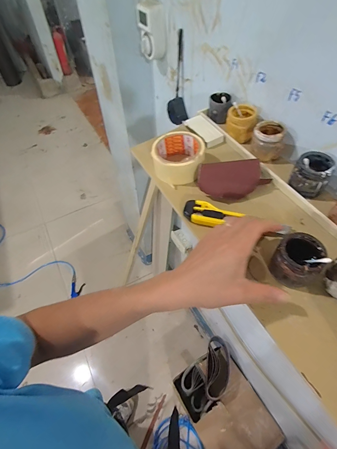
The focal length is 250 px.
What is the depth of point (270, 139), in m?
0.44
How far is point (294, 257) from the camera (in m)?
0.30
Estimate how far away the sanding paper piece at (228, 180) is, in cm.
42.7
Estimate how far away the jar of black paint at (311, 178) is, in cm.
40.8
